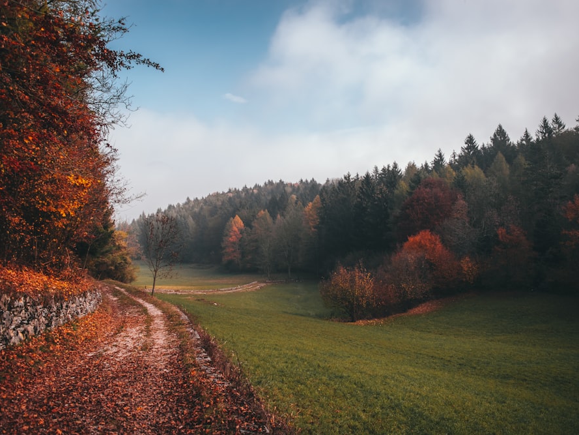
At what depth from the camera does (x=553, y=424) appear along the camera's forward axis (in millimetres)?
12229

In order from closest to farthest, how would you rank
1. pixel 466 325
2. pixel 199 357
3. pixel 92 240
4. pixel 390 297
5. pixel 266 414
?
pixel 266 414
pixel 199 357
pixel 92 240
pixel 466 325
pixel 390 297

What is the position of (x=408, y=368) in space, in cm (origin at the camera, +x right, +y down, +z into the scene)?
(648, 818, 1793)

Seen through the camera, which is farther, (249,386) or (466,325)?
(466,325)

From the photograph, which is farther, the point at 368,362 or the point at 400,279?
the point at 400,279

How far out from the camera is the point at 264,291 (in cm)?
6189

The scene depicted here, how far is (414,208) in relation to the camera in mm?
56176

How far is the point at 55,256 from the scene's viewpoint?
63.8 ft

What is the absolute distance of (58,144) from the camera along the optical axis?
452 inches

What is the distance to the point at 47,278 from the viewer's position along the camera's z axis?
16573 millimetres

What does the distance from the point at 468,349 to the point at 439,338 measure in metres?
4.65

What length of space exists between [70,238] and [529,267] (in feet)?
166

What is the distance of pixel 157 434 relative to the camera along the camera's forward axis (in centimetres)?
701

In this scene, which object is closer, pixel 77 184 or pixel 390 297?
pixel 77 184

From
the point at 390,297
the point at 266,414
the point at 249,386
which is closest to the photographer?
the point at 266,414

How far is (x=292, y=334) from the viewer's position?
23.6 metres

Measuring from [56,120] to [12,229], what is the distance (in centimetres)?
831

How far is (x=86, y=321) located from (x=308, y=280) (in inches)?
2546

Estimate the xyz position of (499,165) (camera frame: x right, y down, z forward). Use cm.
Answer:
(4097, -1012, 6417)

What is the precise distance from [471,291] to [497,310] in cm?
883

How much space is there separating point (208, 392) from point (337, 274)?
34286 millimetres

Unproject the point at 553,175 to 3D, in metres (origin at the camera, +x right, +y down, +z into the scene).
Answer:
(39.31, -6.27, 48.96)

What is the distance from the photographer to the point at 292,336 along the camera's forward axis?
22.7m
